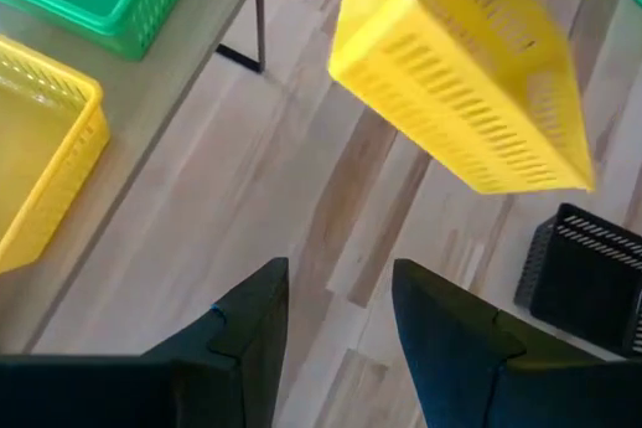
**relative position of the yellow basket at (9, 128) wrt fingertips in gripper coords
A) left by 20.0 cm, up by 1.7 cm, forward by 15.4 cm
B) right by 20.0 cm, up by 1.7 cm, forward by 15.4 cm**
A)

